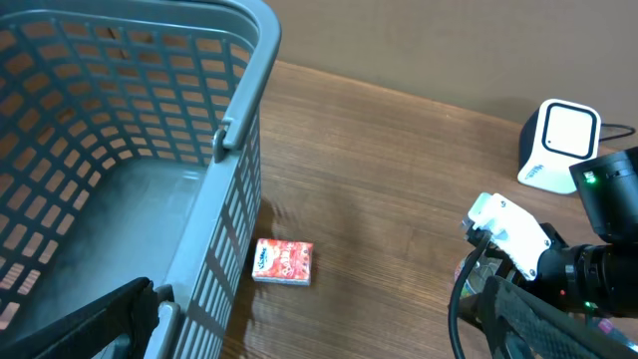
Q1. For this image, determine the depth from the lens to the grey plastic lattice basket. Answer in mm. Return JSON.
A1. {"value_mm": 369}

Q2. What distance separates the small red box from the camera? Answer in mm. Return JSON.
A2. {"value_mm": 413}

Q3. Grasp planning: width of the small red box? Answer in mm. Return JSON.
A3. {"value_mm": 71}

